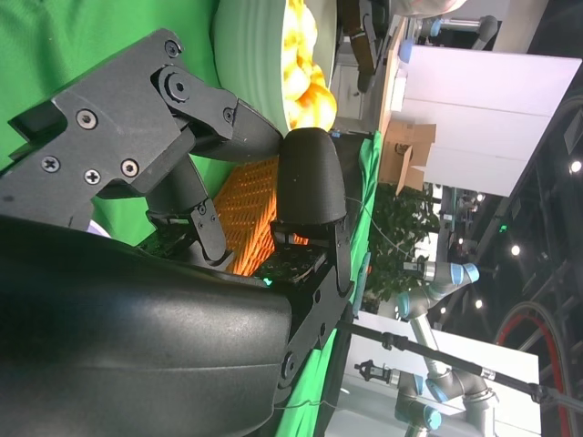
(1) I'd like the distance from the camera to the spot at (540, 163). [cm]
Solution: 454.7 cm
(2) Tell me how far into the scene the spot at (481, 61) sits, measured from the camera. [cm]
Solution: 223.0 cm
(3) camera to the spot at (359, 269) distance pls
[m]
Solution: 1.642 m
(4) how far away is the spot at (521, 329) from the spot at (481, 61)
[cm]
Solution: 375.6 cm
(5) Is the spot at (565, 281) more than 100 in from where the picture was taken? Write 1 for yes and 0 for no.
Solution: 1
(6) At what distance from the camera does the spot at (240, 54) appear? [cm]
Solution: 32.8 cm
